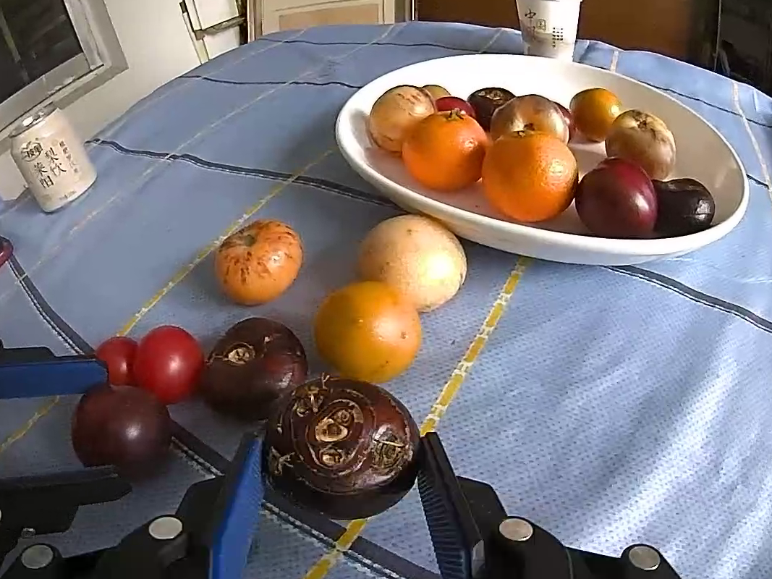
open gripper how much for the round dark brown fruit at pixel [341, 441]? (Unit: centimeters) About 4 centimeters across.
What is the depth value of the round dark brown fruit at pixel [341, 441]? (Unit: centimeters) Depth: 11 centimeters.
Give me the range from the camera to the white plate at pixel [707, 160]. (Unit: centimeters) 20 centimeters or so.
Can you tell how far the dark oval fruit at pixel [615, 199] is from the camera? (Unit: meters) Close to 0.16 meters.
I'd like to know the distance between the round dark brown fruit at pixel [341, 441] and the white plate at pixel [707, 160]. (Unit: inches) I get 11 inches.
